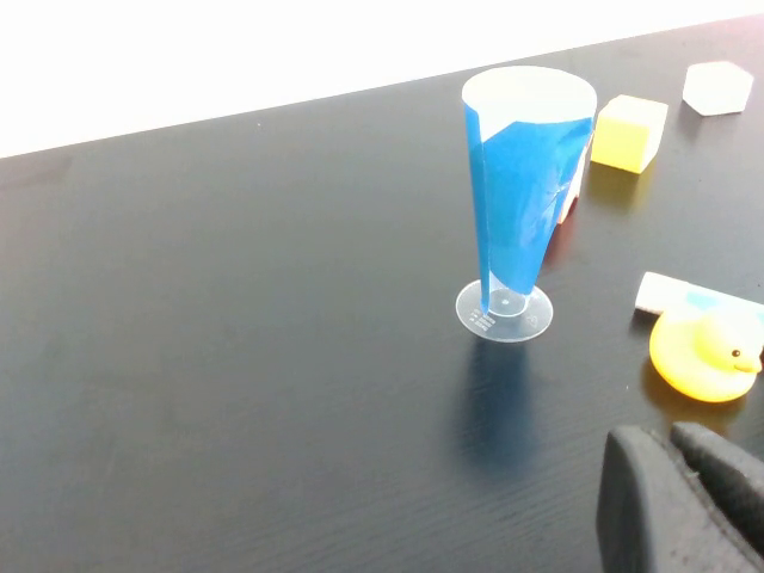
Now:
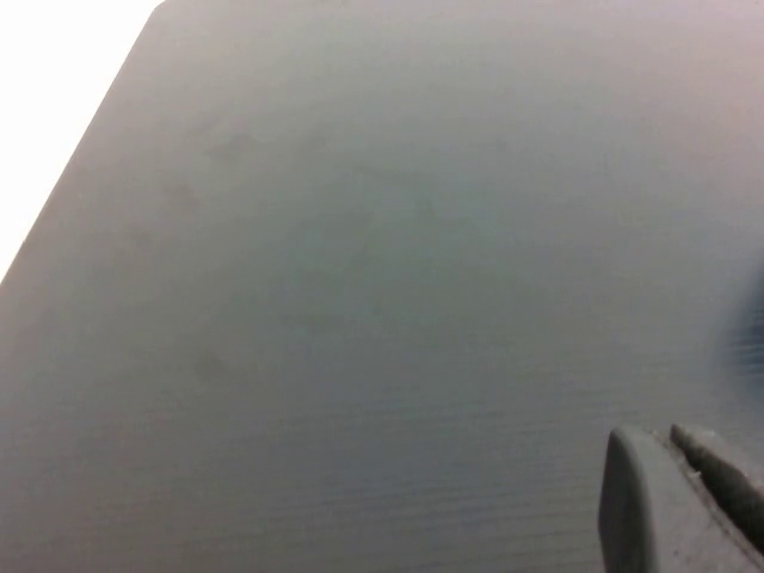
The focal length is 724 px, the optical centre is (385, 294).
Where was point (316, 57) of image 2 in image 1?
[37, 242]
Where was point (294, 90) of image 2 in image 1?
[17, 287]
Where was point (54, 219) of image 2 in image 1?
out of view
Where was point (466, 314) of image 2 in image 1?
[212, 529]
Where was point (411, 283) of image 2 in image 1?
[159, 505]
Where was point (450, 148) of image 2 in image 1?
[182, 338]
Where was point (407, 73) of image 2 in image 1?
[132, 251]
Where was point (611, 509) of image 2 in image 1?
on the gripper
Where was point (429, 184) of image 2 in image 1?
[166, 384]
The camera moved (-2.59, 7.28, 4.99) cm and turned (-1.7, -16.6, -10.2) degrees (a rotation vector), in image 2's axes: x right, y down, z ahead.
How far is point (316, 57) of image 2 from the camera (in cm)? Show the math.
In image 1: (37, 242)
Lens distortion: small
With the camera's turn undone = (37, 242) rotated by (1.7, 16.6, 10.2) degrees = (283, 188)
Disparity in y = 188 - 57 = 131 px
Pixels from centre = 188 - 294 = -106 px
Depth = (focal length · move down - pixels from centre · move ahead) / disparity = (724 · 7.28 - (-106) · 4.99) / 131 = (5270.72 - (-528.94)) / 131 = 5799.66 / 131 = 44.3 cm
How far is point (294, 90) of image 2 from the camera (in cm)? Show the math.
In image 1: (17, 287)
Lens distortion: small
With the camera's turn undone = (17, 287) rotated by (1.7, 16.6, 10.2) degrees = (259, 226)
Disparity in y = 226 - 90 = 136 px
Pixels from centre = 226 - 294 = -68 px
Depth = (focal length · move down - pixels from centre · move ahead) / disparity = (724 · 7.28 - (-68) · 4.99) / 136 = (5270.72 - (-339.32)) / 136 = 5610.04 / 136 = 41.3 cm
